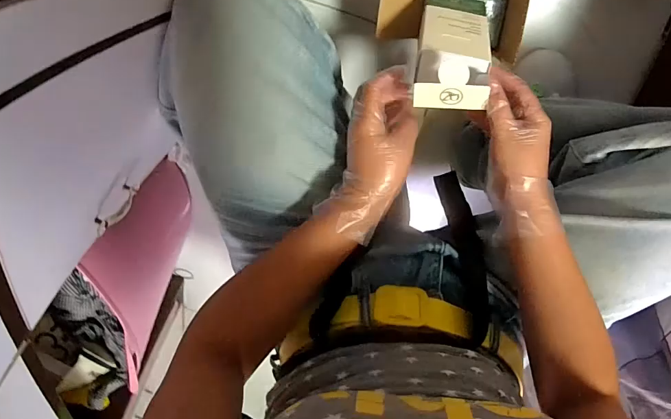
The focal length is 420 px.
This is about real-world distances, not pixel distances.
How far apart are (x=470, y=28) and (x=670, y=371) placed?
17.45 inches

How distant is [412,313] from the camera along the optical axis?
37.4 centimetres

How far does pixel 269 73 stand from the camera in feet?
1.252

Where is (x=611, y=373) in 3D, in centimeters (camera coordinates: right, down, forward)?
(24.2, 15.9, 30.2)

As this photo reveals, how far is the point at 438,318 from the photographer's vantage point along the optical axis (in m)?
0.372

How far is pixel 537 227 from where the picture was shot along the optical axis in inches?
13.04

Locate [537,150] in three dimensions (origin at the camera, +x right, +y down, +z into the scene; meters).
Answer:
(0.179, -0.051, 0.341)

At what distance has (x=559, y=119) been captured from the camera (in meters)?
0.448

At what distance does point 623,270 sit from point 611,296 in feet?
0.107

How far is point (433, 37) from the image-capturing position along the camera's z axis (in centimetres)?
37.4

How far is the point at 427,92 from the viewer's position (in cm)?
35.2

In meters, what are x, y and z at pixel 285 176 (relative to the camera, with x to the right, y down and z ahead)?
(-0.049, -0.032, 0.409)

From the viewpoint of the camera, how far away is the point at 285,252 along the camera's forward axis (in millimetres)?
383

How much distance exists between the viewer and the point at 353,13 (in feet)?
1.948
